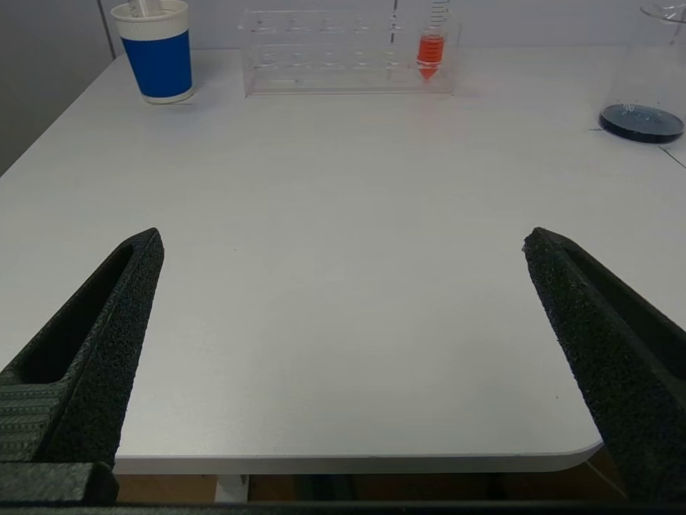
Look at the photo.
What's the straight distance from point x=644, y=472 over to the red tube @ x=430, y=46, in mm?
The vector from point x=644, y=472 to the red tube @ x=430, y=46 has a length of 508 millimetres.

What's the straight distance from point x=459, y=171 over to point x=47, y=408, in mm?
The vector from point x=459, y=171 to point x=47, y=408 has a length of 385 millimetres.

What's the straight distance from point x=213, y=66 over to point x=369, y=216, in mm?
The vector from point x=213, y=66 to point x=369, y=216 has a length of 388 millimetres.

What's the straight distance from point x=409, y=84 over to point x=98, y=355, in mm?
The vector from point x=409, y=84 to point x=98, y=355 has a length of 525 millimetres.

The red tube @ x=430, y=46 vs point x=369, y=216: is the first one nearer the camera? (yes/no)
no

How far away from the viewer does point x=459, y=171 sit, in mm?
Point x=459, y=171 sits 409 millimetres from the camera.

